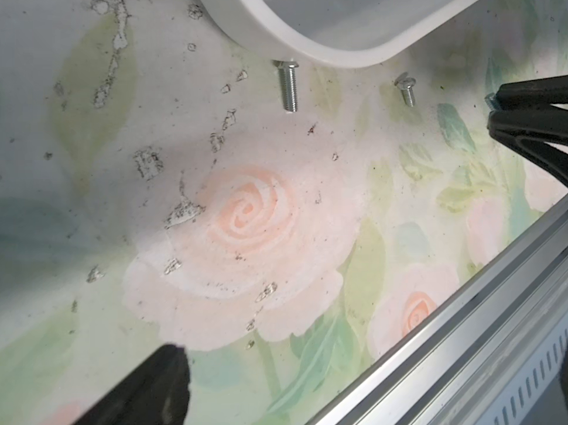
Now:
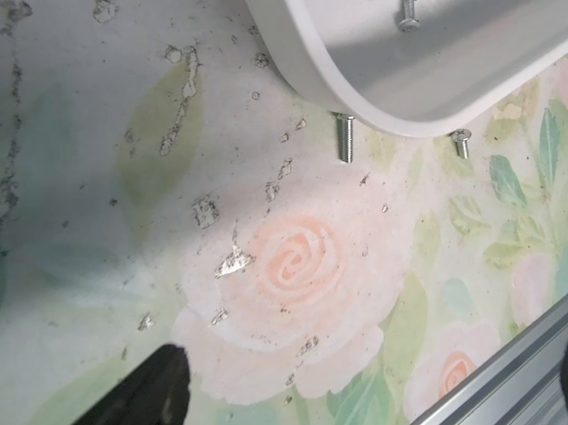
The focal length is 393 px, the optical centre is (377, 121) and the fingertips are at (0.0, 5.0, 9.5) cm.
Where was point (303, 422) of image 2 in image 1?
[268, 365]
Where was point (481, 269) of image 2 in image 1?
[435, 213]
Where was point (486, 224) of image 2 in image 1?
[437, 170]
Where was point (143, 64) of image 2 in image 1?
[68, 15]
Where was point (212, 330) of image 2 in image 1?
[165, 280]
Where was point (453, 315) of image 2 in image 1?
[411, 257]
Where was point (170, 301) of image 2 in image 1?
[119, 252]
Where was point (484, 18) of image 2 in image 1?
out of view
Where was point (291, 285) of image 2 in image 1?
[245, 233]
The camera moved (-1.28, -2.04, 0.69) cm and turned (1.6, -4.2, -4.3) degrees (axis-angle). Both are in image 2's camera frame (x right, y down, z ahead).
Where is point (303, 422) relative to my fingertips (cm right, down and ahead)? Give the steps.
In image 1: (268, 365)
Lens distortion: small
Without the rotation = (268, 365) rotated by (-1.6, 4.2, 4.3) degrees = (279, 368)
Shift in y = 368 - 422 = -54 px
Pixels from centre = 368 - 121 = 247 px
Depth = (focal length · move down - pixels from centre · move ahead) / shift = (393 · (-2.04) - 247 · 0.69) / (-54) = (-801.72 - 170.43) / (-54) = -972.15 / (-54) = 18.0 cm
Right of the camera ≈ -3.4 cm
Down from the camera ≈ 12.9 cm
From the fingertips = (right, down, depth) - fingertips = (-3.4, 12.9, 18.0) - (0.0, 5.0, 9.5) = (-3.4, 7.9, 8.5) cm
Would closing now pinch that exact spot? no
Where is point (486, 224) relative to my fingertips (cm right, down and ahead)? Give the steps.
In image 1: (437, 170)
Lens distortion: small, but non-square pixels can throw off triangulation
Depth ≈ 25.3 cm
Right of the camera ≈ 7.0 cm
Down from the camera ≈ 6.2 cm
From the fingertips = (right, down, depth) - fingertips = (7.0, 6.2, 25.3) - (0.0, 5.0, 9.5) = (7.0, 1.2, 15.8) cm
Would closing now pinch that exact spot? no
